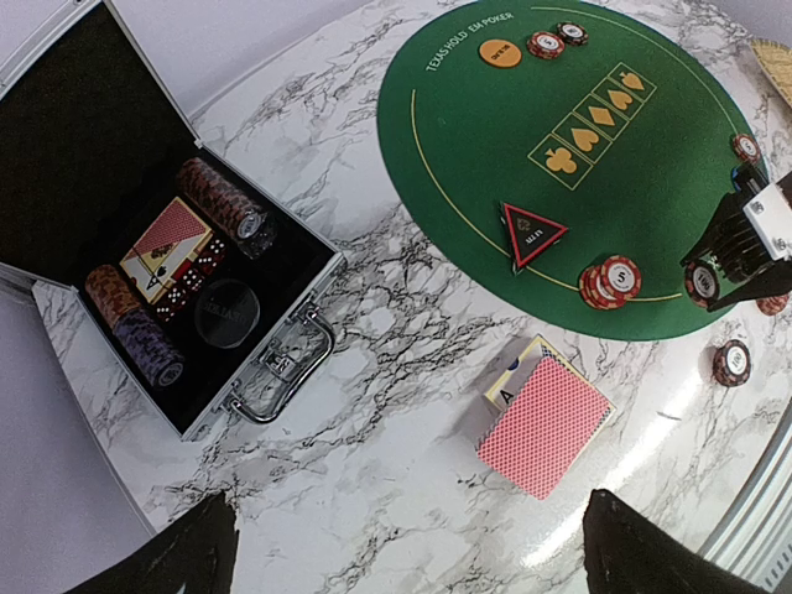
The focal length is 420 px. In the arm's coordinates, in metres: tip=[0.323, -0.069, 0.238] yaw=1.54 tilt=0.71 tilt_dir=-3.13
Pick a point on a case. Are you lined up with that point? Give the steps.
Case: at (100, 141)
Going straight down, the gripper lands at: (419, 453)
Offset right in the picture ≈ -0.247 m
Offset up in the picture ≈ 0.226 m
Picture right, in the arm's axes = (cos(yaw), sin(yaw)) = (cos(1.54), sin(1.54)) = (0.031, 1.000)
Picture up, in the arm's axes = (-sin(yaw), cos(yaw)) = (-1.000, 0.031)
Move = offset right × picture right + offset up × picture up = -0.247 × (0.031, 1.000) + 0.226 × (-1.000, 0.031) = (-0.234, -0.240) m
Target = tip + move = (0.323, -0.069) + (-0.234, -0.240) = (0.089, -0.309) m
Distance to move = √((-0.234)² + (-0.240)²) = 0.335 m
Lined up (within 0.02 m)? 0.335 ≥ 0.02, so no
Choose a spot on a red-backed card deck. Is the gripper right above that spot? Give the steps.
Red-backed card deck: at (557, 413)
Going straight down, the gripper lands at: (419, 453)
Offset right in the picture ≈ 0.101 m
Offset up in the picture ≈ 0.026 m
Picture right, in the arm's axes = (cos(yaw), sin(yaw)) = (cos(1.54), sin(1.54)) = (0.031, 1.000)
Picture up, in the arm's axes = (-sin(yaw), cos(yaw)) = (-1.000, 0.031)
Move = offset right × picture right + offset up × picture up = 0.101 × (0.031, 1.000) + 0.026 × (-1.000, 0.031) = (-0.023, 0.102) m
Target = tip + move = (0.323, -0.069) + (-0.023, 0.102) = (0.300, 0.033) m
Distance to move = √((-0.023)² + 0.102²) = 0.105 m
Lined up (within 0.02 m)? 0.105 ≥ 0.02, so no
